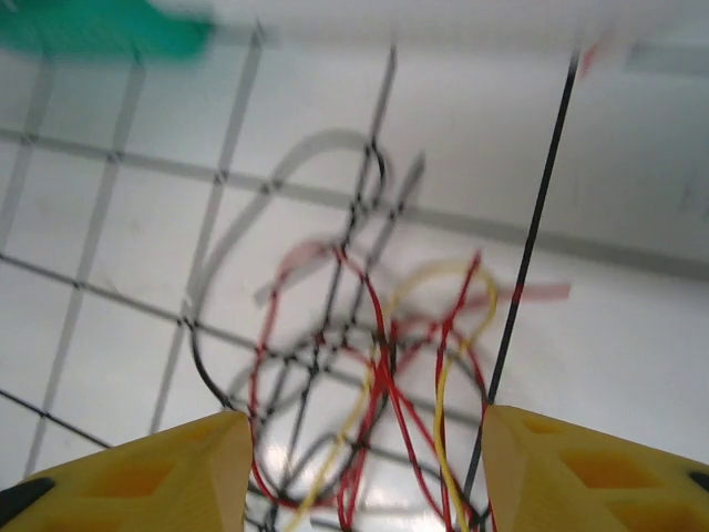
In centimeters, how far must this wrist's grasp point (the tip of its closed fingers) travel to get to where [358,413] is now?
15.9

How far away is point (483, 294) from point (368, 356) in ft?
0.24

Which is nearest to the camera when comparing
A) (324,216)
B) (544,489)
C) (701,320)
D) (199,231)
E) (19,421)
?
(544,489)

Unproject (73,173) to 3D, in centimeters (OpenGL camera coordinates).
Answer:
(-22.0, 7.6, -33.9)

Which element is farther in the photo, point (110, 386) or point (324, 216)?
point (110, 386)

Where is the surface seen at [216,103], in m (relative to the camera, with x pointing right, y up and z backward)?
(-0.095, 0.115, -0.300)

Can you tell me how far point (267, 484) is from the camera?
0.851 ft

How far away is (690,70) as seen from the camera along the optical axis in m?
0.21

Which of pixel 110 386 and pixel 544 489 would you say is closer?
pixel 544 489

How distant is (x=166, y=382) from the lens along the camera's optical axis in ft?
0.95

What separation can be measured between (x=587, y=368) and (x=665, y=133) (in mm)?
120

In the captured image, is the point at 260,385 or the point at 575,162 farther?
the point at 260,385

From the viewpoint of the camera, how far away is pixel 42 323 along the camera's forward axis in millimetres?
335

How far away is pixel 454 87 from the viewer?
0.808ft

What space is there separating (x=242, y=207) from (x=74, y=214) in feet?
0.49

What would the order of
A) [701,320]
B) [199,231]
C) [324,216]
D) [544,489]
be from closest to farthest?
[544,489]
[701,320]
[324,216]
[199,231]

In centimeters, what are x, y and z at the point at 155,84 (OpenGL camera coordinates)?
(-14.6, 13.7, -32.0)

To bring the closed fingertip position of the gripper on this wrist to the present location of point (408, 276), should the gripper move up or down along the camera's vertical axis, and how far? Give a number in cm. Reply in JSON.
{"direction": "up", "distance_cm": 3.1}

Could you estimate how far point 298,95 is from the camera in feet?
0.92

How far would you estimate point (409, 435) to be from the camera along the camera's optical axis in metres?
0.23

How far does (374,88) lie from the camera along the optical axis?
10.32 inches

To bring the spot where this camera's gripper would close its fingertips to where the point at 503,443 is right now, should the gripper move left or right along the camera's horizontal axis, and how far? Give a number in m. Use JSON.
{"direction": "right", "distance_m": 0.025}

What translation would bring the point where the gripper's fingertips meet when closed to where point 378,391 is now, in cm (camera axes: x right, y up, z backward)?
(1.1, -3.3, -14.9)

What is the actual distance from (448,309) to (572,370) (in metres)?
0.07

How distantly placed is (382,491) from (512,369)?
0.10 m

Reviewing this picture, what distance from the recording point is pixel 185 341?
0.949 feet
